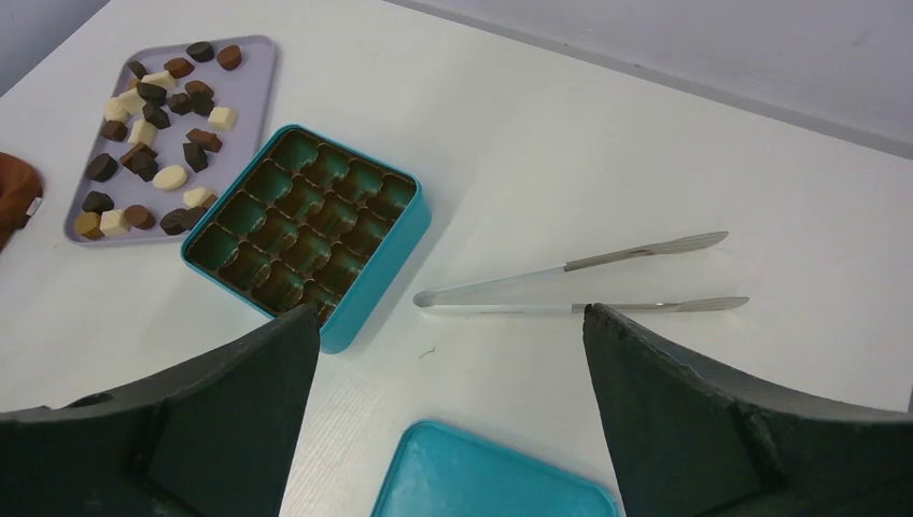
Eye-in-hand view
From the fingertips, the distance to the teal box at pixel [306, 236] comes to 13.3 inches.
